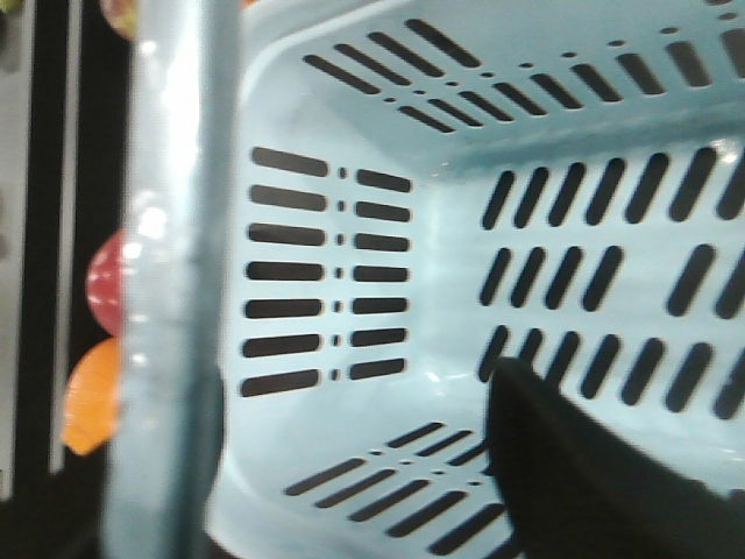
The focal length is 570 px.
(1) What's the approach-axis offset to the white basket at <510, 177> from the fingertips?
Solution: I'd say 185 mm.
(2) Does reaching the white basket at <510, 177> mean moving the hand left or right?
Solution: Right!
